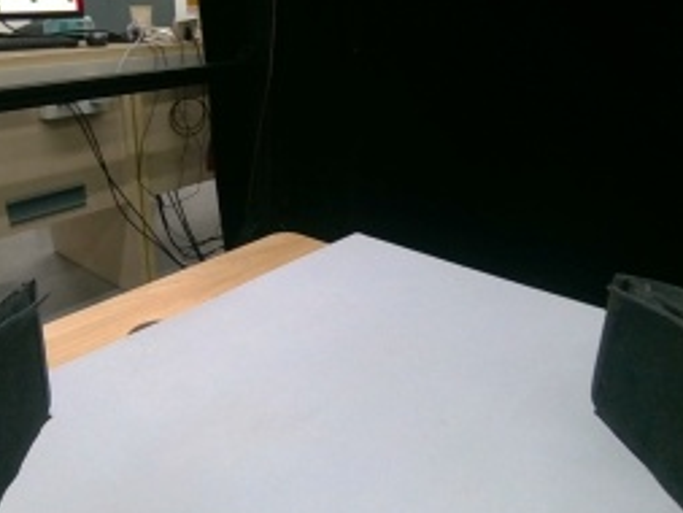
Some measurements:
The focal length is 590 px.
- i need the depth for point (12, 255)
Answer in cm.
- ~195.5 cm
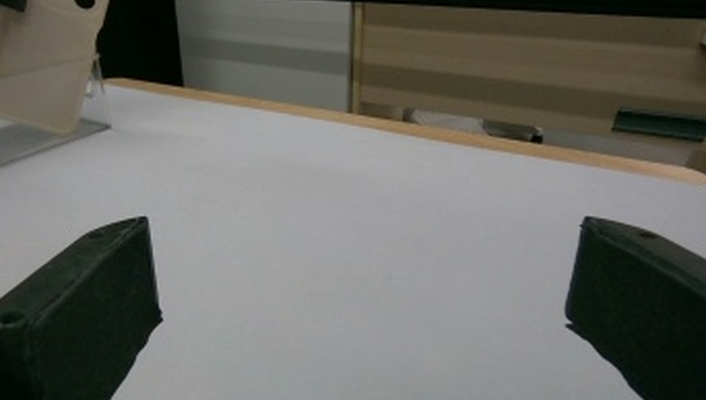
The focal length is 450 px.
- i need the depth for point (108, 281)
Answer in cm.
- ~7.1 cm
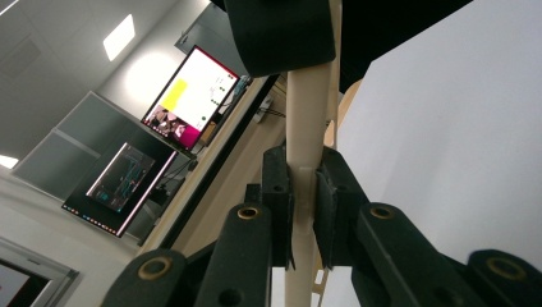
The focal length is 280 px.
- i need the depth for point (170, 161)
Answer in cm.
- ~172.5 cm
